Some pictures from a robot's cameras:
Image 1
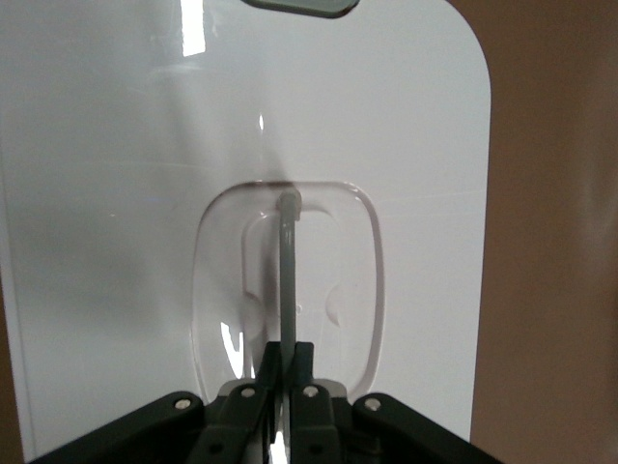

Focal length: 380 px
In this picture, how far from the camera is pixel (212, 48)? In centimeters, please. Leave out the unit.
18
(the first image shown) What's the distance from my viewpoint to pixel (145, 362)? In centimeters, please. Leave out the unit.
19
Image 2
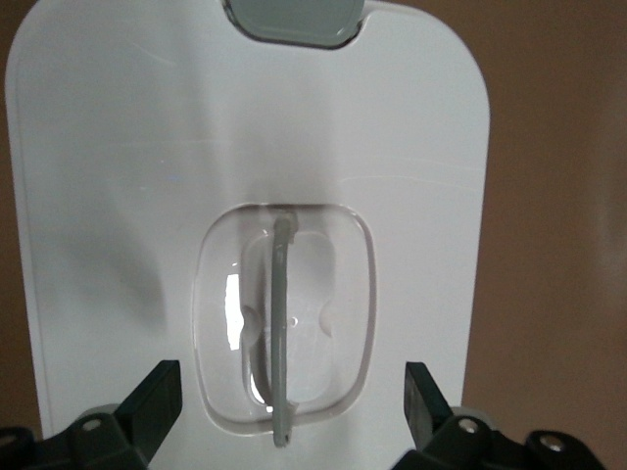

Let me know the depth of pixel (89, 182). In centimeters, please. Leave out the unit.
17
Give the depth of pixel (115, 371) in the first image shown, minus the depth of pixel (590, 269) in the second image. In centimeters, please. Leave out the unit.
-25
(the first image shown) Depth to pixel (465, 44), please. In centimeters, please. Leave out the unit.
22
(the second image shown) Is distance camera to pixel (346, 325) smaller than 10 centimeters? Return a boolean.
false
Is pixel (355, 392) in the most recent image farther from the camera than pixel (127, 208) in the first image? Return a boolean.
true
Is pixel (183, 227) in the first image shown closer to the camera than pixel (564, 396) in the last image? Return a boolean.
true
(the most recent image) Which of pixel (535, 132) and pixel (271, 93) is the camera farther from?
pixel (535, 132)
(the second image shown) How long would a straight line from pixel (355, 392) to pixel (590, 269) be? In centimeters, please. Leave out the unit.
37
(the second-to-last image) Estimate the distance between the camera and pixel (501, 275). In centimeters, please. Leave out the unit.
44
